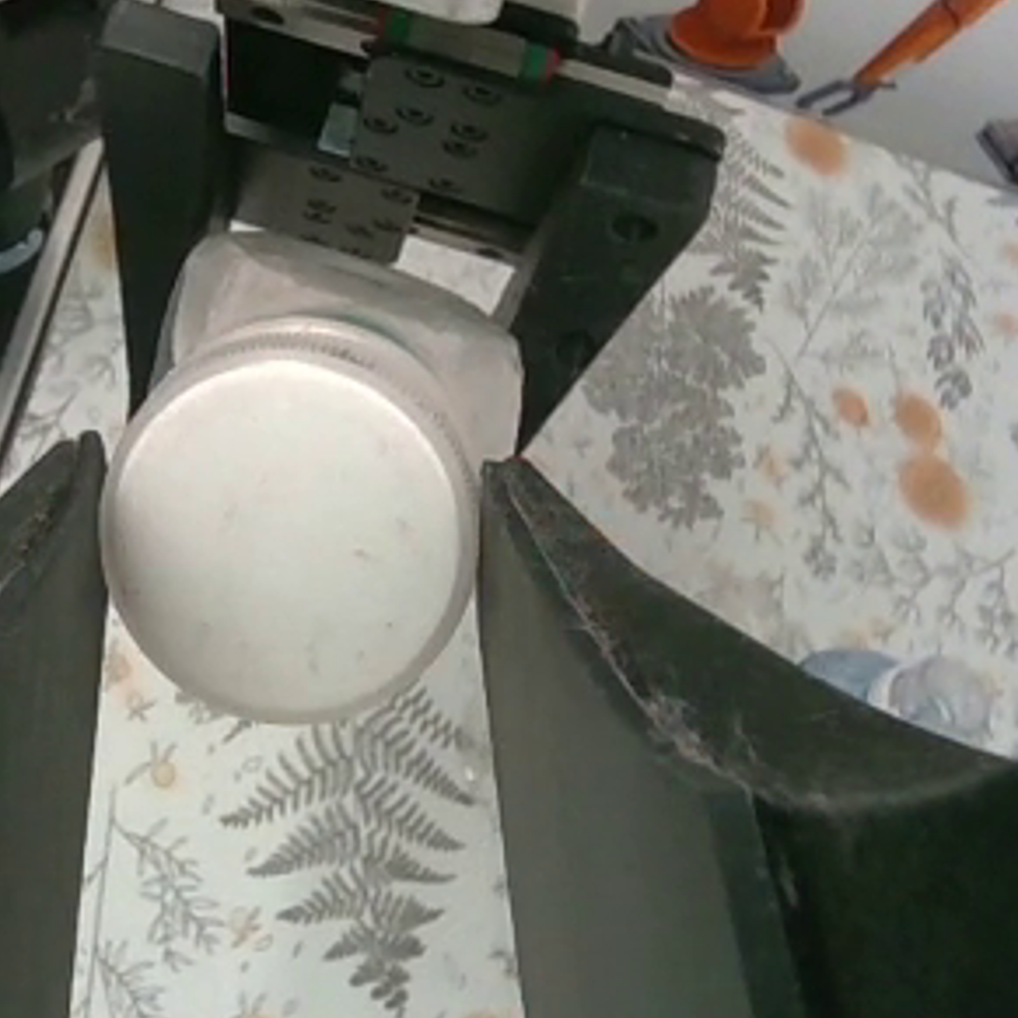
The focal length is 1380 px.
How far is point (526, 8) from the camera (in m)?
0.228
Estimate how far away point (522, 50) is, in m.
0.228
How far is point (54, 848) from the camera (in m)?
0.114
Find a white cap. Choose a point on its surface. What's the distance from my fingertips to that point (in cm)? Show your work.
Where the fingertips would meet: at (298, 486), depth ≈ 14.9 cm
White cap: at (288, 526), depth ≈ 14.0 cm
Ahead = object depth − fingertip depth = 14.0 − 14.9 = -0.9 cm
Right of the fingertips ≈ -0.1 cm
Down from the fingertips ≈ 0.3 cm
Straight-line distance = √(ahead² + right² + down²) = √((-0.9)² + (-0.1)² + 0.3²) = 1.0 cm
